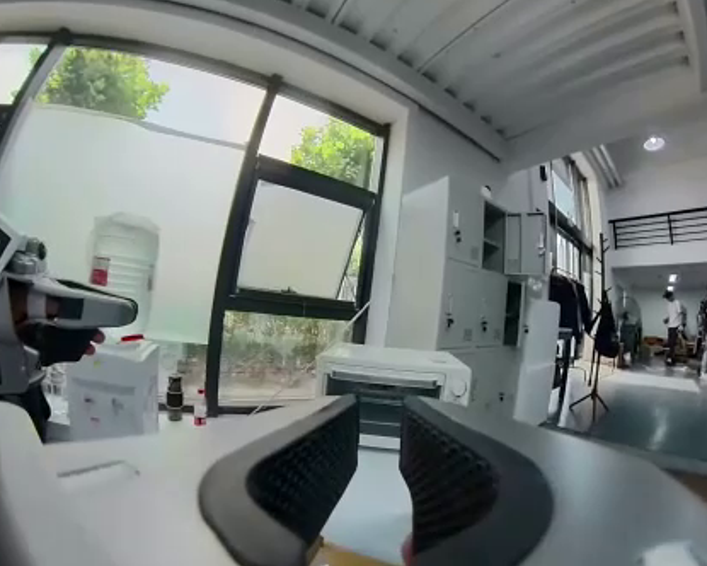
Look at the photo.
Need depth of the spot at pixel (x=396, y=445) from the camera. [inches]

Somewhere near 25.6 inches.

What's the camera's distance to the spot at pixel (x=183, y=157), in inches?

50.4 inches from the camera.

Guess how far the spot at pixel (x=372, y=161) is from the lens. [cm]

The camera is 185.7 centimetres from the spot at pixel (x=372, y=161).

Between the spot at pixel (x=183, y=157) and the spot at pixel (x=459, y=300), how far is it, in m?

About 1.723 metres.

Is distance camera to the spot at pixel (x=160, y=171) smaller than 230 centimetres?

Yep

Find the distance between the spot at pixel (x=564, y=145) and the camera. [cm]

I'd estimate 155.7 centimetres.

